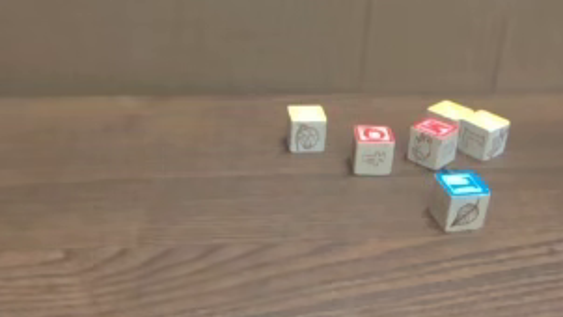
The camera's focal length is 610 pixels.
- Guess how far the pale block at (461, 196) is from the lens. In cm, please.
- About 40.6 cm.
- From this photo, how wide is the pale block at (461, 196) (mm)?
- About 38 mm, judging by the image.
